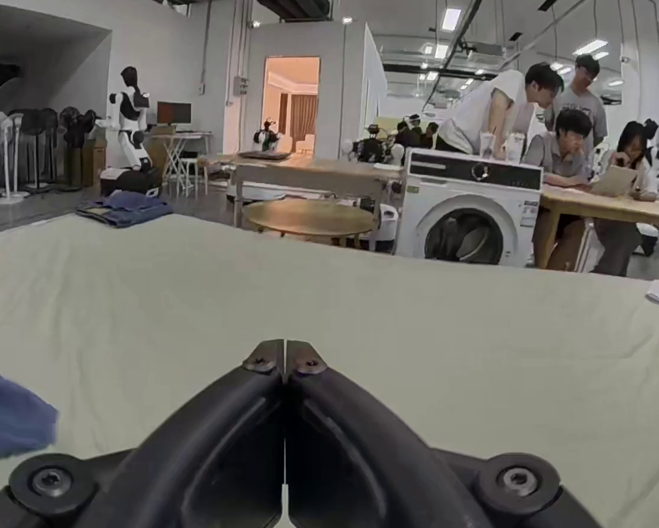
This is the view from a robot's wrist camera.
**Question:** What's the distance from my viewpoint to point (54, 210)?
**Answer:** roughly 2.658 metres

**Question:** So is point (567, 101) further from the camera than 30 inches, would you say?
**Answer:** yes

